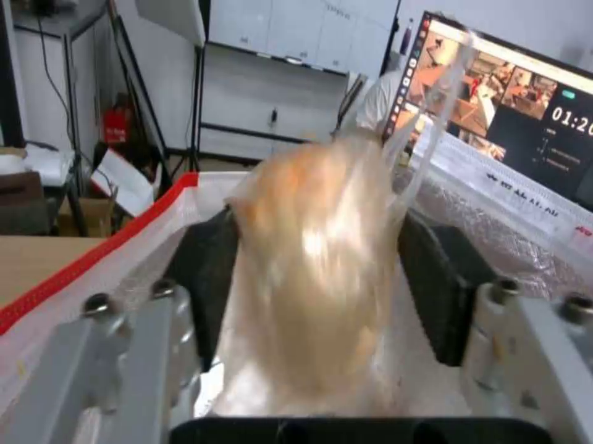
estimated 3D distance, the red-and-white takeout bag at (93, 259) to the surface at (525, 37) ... 4.5 m
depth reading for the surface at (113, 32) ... 2.1 m
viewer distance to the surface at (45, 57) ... 1.3 m
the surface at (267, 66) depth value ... 2.7 m
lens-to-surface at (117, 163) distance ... 1.6 m
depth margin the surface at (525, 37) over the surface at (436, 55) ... 2.3 m
